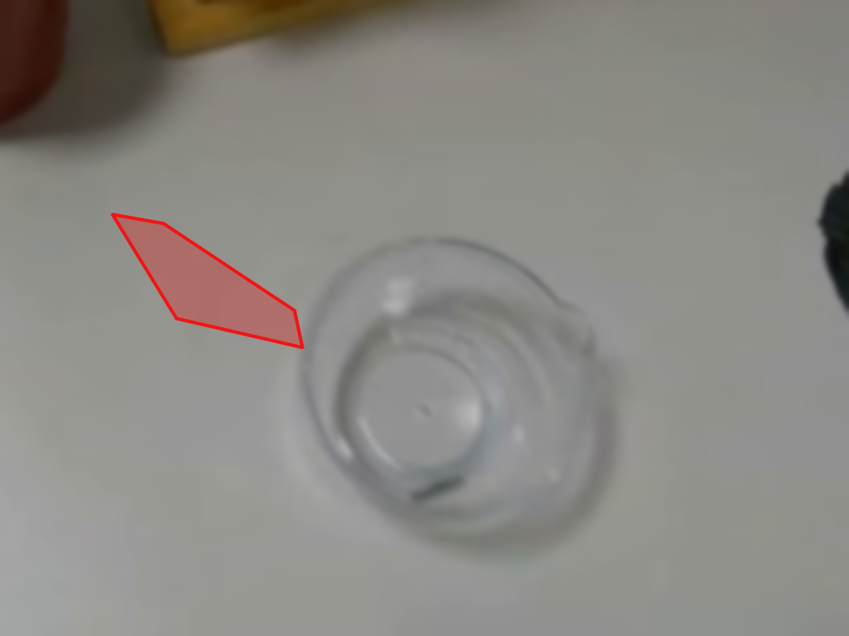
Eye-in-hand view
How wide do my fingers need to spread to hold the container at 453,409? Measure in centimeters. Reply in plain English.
About 10.7 cm.

